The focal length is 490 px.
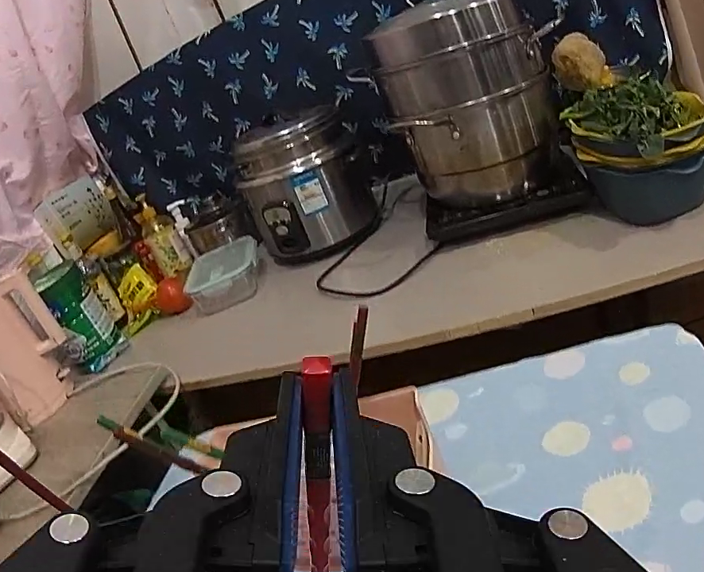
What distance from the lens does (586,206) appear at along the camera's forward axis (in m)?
0.728

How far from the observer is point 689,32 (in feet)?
2.350

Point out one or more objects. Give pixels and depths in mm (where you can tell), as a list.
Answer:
- dotted blue table (594, 448): 397 mm
- pink utensil basket (395, 411)
- brown chopstick (357, 337)

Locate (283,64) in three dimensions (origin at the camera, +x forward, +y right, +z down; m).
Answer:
(1.022, -0.150, -0.497)

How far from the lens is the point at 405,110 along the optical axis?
2.377ft

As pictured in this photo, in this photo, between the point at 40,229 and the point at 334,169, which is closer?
the point at 334,169

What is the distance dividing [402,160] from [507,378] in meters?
0.735

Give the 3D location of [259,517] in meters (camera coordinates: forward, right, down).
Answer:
(0.075, -0.015, 0.039)

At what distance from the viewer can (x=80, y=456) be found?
582 mm

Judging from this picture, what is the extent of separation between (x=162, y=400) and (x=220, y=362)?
12.9cm

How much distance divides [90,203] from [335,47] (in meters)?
0.747

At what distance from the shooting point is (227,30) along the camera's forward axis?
99.1 cm

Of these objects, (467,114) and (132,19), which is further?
(132,19)

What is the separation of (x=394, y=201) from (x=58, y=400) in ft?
2.627

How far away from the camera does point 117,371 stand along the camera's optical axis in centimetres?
76.4

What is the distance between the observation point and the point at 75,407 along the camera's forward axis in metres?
0.713

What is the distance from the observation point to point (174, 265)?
109.8 cm

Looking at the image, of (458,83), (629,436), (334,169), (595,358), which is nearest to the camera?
(629,436)
